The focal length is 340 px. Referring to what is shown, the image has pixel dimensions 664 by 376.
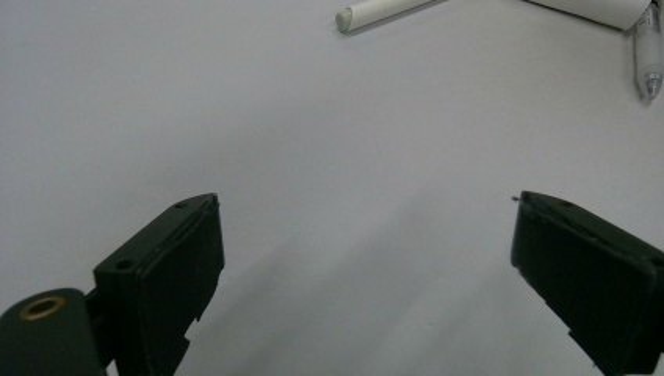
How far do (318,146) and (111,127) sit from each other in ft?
0.318

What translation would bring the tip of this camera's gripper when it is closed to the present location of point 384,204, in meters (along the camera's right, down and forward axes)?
(0.012, -0.001, 0.029)

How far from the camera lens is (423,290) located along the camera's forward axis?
0.407 ft

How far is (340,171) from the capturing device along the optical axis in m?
0.150

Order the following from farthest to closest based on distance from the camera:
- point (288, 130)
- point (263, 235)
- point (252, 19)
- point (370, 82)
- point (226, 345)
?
point (252, 19) > point (370, 82) > point (288, 130) > point (263, 235) > point (226, 345)

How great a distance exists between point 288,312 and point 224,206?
5.1 cm

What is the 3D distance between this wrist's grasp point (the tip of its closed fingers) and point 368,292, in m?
0.032

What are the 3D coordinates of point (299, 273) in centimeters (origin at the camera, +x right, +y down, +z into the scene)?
(-1.2, 3.1, 12.5)

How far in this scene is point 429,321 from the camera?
11.8 cm

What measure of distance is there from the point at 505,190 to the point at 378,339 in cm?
8.6

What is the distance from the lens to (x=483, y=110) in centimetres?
17.5

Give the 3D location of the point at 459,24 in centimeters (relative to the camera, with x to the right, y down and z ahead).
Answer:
(8.1, -10.4, 21.5)

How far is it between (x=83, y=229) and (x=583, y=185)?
0.212 metres

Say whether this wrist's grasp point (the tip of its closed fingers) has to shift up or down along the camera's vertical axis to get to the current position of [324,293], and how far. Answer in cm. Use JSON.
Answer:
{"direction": "down", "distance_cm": 3.0}

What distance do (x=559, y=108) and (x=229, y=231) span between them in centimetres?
17.7

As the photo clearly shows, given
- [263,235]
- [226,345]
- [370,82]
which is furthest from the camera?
[370,82]

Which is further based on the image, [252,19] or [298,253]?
[252,19]

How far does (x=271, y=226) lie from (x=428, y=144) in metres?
0.082

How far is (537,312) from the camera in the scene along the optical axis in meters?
0.122

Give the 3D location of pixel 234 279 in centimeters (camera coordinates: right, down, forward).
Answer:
(-3.6, 3.3, 12.3)

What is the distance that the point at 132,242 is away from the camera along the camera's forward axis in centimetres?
6.7

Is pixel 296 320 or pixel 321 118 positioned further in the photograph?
pixel 321 118

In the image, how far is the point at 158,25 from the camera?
0.199 m

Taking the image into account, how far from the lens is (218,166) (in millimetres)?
149

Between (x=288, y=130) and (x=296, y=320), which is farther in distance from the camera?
(x=288, y=130)

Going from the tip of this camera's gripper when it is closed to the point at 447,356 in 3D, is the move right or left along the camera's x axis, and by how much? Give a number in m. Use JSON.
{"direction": "right", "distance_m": 0.029}

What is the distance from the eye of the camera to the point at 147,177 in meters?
0.144
